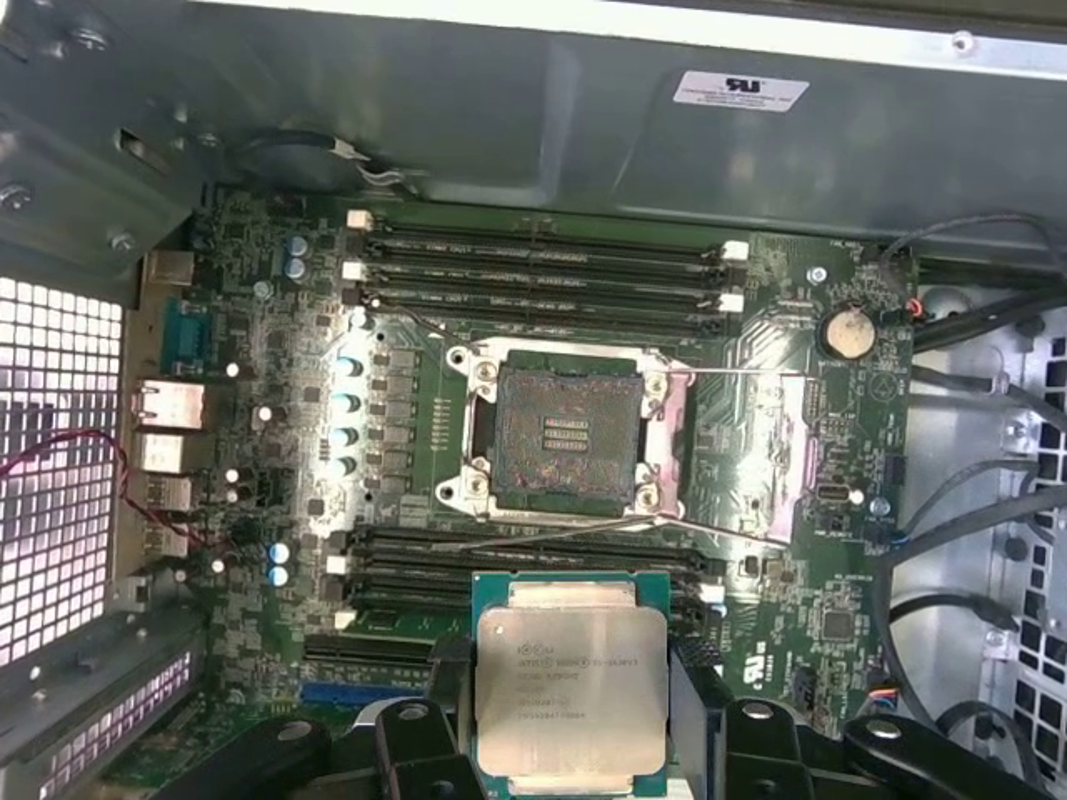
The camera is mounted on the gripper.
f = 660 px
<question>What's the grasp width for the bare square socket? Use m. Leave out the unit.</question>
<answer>0.087</answer>
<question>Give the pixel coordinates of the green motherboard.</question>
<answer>(252, 419)</answer>
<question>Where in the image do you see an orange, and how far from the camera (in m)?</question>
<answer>orange not visible</answer>
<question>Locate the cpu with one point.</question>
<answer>(571, 690)</answer>
